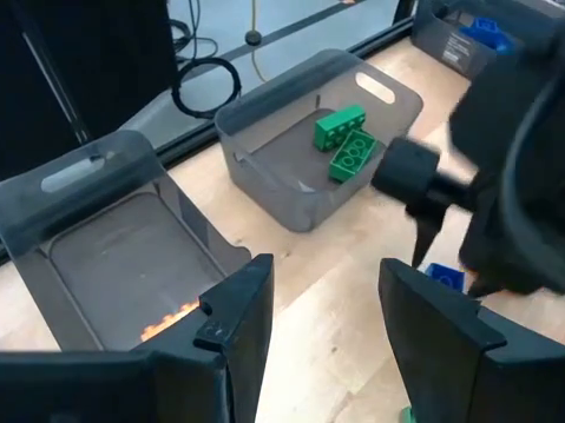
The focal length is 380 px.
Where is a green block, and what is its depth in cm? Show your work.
Pixel: (334, 126)
Edges: (314, 140), (364, 114)
Apparent size = sqrt((364 - 314)**2 + (140 - 114)**2) = 56 px
Real size ~ 6.7 cm
Distance from the camera = focal length * real size / apparent size = 380 * 6.7 / 56 = 45.5 cm
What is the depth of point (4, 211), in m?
0.314
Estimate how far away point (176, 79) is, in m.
1.637
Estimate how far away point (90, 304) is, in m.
0.346
